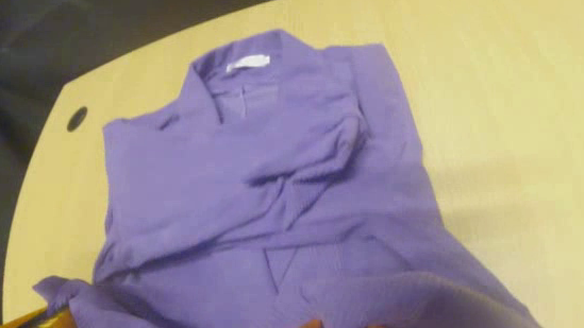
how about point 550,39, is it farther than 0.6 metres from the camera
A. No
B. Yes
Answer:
A. No
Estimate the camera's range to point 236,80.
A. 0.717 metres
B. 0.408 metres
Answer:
B. 0.408 metres
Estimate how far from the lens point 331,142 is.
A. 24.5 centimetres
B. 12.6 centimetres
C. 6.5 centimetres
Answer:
A. 24.5 centimetres
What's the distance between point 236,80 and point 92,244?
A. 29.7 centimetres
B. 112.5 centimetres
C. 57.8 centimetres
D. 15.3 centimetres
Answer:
A. 29.7 centimetres
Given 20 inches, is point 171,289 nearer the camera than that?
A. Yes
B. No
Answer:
A. Yes
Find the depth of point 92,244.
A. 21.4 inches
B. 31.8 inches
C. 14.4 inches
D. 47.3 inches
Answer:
C. 14.4 inches
